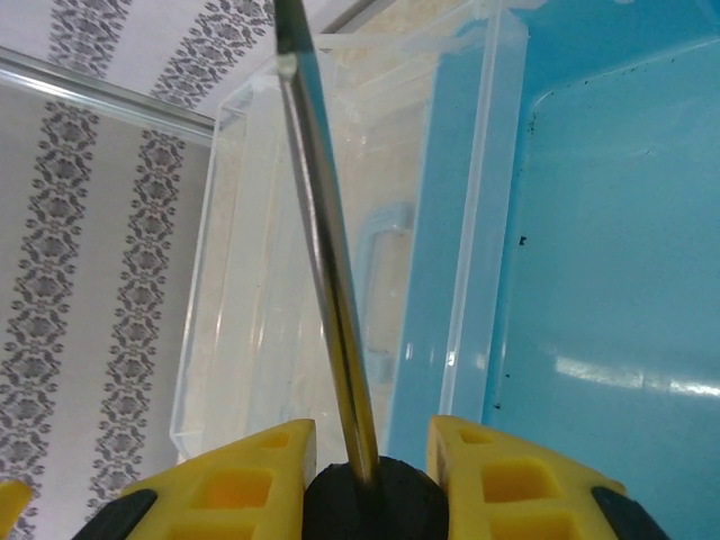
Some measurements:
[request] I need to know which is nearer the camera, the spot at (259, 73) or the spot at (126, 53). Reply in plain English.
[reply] Depth-wise, of the spot at (259, 73) and the spot at (126, 53), the nearer is the spot at (259, 73).
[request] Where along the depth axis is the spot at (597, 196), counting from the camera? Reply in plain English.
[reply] The z-distance from the camera to the spot at (597, 196) is 21.5 centimeters.
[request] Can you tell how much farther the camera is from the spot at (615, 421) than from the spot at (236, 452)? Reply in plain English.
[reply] The additional distance from the camera to the spot at (615, 421), beyond the spot at (236, 452), is 12.2 centimeters.
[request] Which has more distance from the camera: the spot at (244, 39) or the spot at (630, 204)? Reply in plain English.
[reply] Comparing the spot at (630, 204) with the spot at (244, 39), the object at greater depth is the spot at (244, 39).
